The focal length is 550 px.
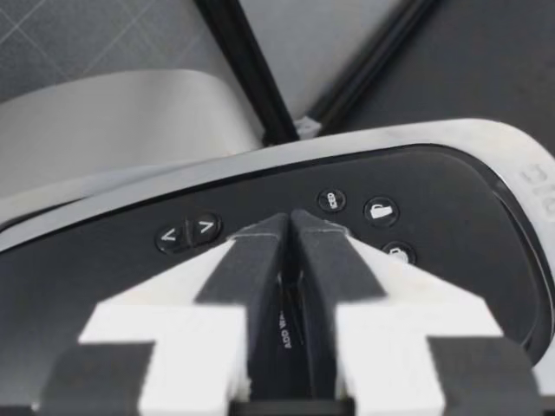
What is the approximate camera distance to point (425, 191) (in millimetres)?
173

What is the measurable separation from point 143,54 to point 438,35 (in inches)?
12.31

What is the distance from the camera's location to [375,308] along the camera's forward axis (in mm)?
67

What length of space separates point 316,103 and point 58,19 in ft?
0.898

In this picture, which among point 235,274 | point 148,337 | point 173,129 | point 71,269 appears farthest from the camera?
point 173,129

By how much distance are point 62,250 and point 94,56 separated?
0.161m

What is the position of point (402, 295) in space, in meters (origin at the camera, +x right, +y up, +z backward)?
(0.014, -0.012, -0.072)

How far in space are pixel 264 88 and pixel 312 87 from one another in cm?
9.5

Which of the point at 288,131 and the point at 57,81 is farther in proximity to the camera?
the point at 288,131

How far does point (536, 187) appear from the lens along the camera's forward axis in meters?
0.175

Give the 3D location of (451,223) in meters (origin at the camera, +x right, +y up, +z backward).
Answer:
(0.047, -0.006, -0.168)

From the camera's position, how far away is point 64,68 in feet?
0.963

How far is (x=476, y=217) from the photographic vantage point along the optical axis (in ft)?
0.552

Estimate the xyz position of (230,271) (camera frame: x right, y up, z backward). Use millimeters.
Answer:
(-10, -10, -84)

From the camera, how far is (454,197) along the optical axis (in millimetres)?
171

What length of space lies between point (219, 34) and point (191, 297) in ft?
1.021

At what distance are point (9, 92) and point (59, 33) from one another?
39 mm

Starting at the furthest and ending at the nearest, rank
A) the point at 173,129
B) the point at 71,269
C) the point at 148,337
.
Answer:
the point at 173,129 > the point at 71,269 > the point at 148,337

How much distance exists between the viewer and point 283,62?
1.433 ft

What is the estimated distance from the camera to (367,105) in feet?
1.725

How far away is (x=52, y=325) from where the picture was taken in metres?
0.169

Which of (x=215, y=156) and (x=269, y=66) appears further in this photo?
(x=269, y=66)

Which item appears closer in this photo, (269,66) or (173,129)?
(173,129)
